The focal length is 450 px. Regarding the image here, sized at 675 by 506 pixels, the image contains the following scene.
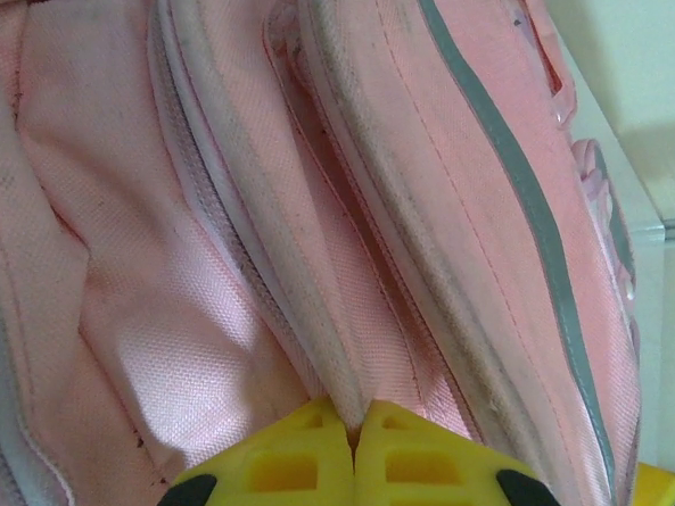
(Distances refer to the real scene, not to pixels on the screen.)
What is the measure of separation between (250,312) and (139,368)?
0.023 metres

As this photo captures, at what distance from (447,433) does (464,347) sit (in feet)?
0.067

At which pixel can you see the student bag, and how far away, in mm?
[212,271], 89 mm

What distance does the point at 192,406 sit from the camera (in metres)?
0.088

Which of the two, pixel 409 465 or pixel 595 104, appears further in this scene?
pixel 595 104

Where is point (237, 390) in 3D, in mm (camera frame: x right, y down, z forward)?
(-20, 27, 89)

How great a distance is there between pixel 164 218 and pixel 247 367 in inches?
1.34

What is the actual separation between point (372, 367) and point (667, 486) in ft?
0.720

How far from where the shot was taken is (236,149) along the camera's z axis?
3.09 inches

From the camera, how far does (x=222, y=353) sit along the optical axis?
0.089 meters

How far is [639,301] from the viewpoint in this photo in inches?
23.80

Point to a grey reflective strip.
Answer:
(531, 202)

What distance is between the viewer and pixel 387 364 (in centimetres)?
9.2

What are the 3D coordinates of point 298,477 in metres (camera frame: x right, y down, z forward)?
(-0.006, 0.036, 0.071)

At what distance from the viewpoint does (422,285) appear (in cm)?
9.0

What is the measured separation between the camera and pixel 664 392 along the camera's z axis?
65.9 cm

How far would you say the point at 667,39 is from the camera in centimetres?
48.9

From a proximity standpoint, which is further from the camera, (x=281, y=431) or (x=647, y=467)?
(x=647, y=467)

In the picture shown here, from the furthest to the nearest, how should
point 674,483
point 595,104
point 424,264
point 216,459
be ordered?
point 595,104
point 674,483
point 424,264
point 216,459
